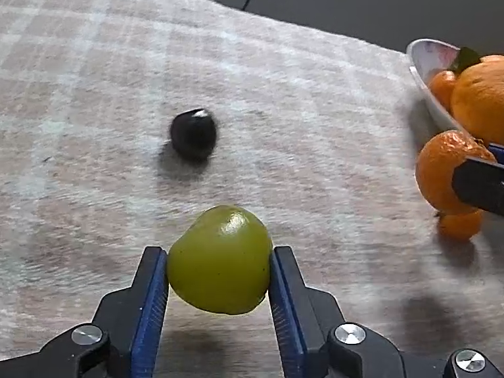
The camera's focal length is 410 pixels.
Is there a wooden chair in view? Nope.
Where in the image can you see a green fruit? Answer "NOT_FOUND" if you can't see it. 219,271
